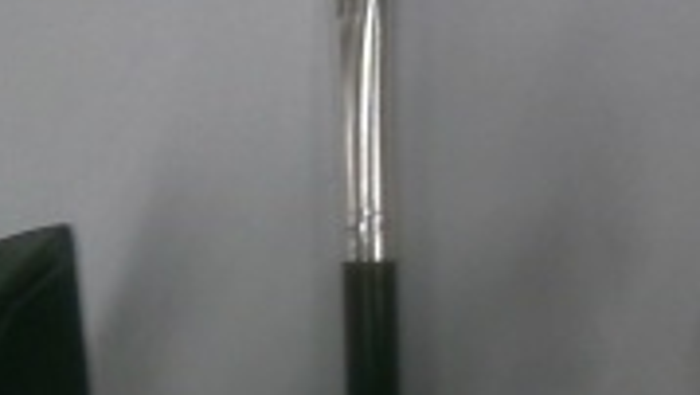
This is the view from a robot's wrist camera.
**Question:** From this vantage point, how far off is the brush located at (369, 271)?
[a] 0.056 metres
[b] 0.118 metres
**Answer:** b

**Question:** From this vantage point, how far off is the spot at pixel (486, 41)?
[a] 0.122 metres
[b] 0.035 metres
[c] 0.065 metres
**Answer:** a

**Question:** From this vantage point, how far off is the spot at pixel (612, 326)?
[a] 0.258 metres
[b] 0.121 metres
**Answer:** b

**Question:** From this vantage point, how far off is the spot at pixel (494, 385)?
[a] 0.204 metres
[b] 0.070 metres
[c] 0.120 metres
**Answer:** c

**Question:** From this vantage point, how far off is the spot at pixel (643, 189)?
[a] 0.501 metres
[b] 0.122 metres
[c] 1.018 metres
[d] 0.247 metres
**Answer:** b

